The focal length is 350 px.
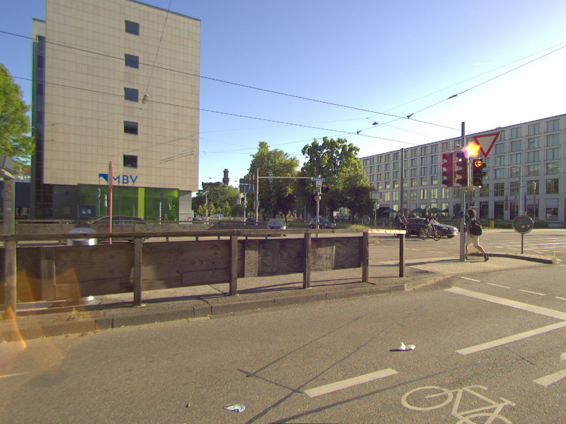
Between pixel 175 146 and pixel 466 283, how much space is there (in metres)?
36.1

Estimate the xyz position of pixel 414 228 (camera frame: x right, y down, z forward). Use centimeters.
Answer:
(915, 112, 2361)

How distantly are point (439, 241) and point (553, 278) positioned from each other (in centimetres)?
1158

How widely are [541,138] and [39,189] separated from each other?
301ft

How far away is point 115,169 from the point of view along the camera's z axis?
119 feet

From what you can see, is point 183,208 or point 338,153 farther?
point 338,153

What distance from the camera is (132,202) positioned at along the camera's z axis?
3769 cm

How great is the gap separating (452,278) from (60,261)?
24.7ft

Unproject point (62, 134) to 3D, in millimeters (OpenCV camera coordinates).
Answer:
(-20727, -7019, 34239)

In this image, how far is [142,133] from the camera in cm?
3737

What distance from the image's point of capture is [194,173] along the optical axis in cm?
3973

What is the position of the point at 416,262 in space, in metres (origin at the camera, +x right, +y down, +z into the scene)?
(3.93, 1.43, 9.99)

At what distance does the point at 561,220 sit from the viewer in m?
69.3

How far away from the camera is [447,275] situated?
8193mm

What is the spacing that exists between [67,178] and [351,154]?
46.4 m

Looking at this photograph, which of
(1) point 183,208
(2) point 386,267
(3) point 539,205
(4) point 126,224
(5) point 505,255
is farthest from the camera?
(3) point 539,205

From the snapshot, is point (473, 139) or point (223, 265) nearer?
point (223, 265)

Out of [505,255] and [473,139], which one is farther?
[505,255]

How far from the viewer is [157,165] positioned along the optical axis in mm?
38025

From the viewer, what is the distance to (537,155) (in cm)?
7352

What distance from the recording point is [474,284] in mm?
7304

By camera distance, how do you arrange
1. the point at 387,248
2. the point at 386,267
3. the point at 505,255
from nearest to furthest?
the point at 386,267, the point at 505,255, the point at 387,248

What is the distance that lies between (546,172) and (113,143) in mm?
82025
